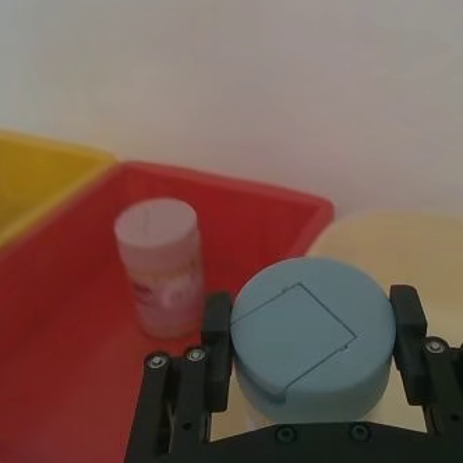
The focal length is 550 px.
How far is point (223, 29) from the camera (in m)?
0.424
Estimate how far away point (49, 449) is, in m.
0.305
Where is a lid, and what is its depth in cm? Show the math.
Position in the image: (307, 339)
Edges: (234, 342), (395, 335)
Size in pixels = sqrt((395 - 234)^2 + (342 - 335)^2) = 161 px
Physical size: about 4.6 cm
Distance = focal length * physical size / size in pixels = 550 * 4.6 / 161 = 15.7 cm
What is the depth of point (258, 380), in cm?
15.0
